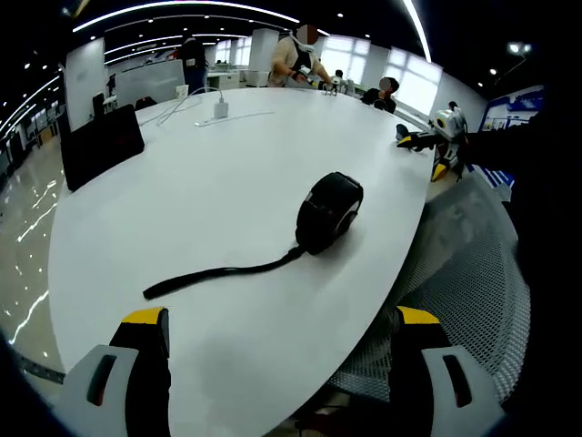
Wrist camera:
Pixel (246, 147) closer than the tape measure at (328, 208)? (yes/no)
no

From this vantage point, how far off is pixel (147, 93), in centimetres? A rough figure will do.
Looks like 70 cm.

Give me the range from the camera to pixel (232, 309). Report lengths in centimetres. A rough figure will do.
17 cm.

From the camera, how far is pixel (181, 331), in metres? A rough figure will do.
Approximately 0.14 m.

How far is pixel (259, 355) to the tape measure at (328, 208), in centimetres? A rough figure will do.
Just about 15 cm.

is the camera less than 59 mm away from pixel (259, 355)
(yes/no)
no

